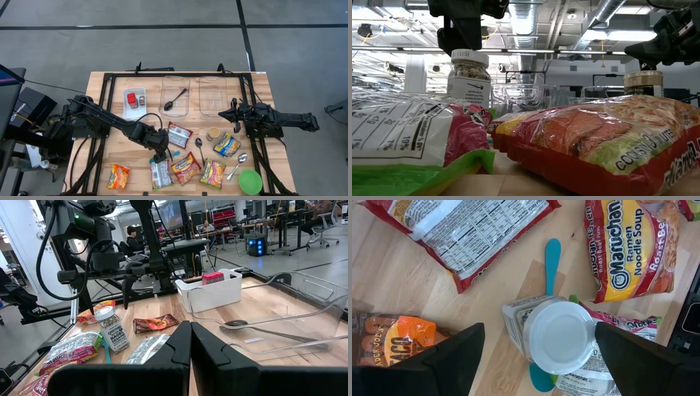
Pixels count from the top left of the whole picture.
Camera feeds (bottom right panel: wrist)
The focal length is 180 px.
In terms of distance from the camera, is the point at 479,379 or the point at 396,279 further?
the point at 479,379

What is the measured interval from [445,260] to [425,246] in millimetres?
21

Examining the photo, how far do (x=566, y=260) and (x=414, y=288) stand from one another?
176 mm

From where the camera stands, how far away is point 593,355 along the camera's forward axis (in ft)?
0.589

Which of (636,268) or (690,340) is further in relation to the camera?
(690,340)

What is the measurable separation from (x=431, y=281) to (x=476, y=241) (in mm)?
70

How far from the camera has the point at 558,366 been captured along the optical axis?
4.15 inches

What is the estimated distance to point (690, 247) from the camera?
25.8cm

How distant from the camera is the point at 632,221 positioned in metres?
0.188

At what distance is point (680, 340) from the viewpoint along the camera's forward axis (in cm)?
25.2

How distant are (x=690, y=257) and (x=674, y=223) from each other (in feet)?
0.338

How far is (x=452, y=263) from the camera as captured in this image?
6.79 inches

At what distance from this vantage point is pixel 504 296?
206mm

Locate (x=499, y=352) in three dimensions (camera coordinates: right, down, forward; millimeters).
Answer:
(-33, 62, 207)

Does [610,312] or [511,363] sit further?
[610,312]

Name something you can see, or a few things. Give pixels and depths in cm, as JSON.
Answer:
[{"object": "teal utensil", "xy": [551, 255], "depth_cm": 21.3}, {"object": "white lid", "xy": [561, 337], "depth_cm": 10.5}]

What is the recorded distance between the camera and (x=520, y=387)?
8.45 inches

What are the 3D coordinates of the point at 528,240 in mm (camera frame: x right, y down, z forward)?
(1, -70, 208)
